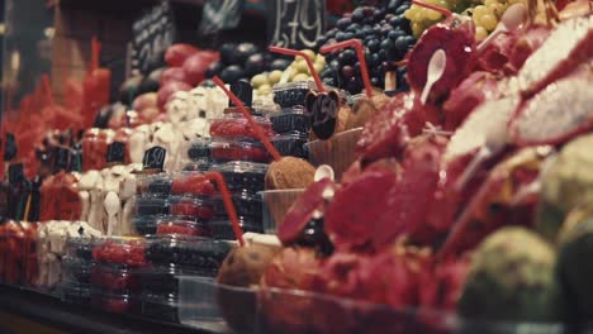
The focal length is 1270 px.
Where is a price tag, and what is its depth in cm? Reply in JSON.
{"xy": [322, 113], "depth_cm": 204.5}
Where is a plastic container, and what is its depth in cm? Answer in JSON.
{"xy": [188, 252], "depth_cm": 217.6}
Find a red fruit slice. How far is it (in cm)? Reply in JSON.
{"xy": [360, 209], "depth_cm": 166.2}
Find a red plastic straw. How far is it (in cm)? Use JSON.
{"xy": [250, 119], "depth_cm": 207.1}
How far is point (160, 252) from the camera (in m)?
2.224
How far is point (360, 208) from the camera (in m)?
1.661
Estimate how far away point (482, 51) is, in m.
1.851
